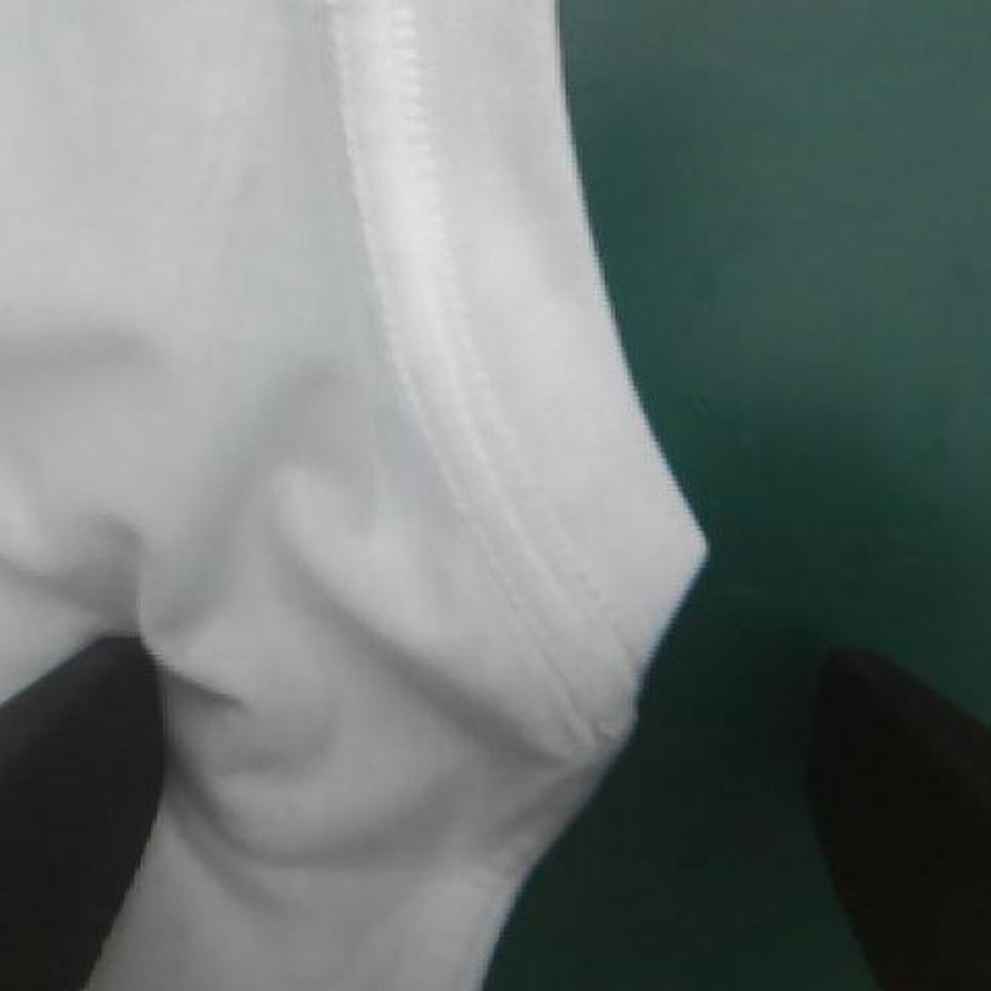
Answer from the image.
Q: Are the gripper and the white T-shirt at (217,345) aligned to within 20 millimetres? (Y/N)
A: N
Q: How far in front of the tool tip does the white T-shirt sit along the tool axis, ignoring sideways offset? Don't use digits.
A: Eight millimetres
